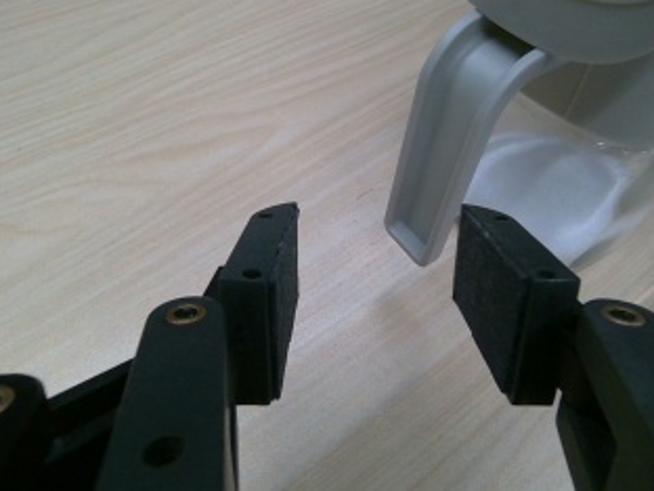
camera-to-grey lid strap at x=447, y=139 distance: 11.6 centimetres
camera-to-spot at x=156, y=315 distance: 7.5 centimetres
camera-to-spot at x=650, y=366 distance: 6.1 centimetres
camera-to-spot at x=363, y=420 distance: 14.1 centimetres
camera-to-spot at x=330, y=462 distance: 13.4 centimetres
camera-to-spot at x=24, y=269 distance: 17.5 centimetres
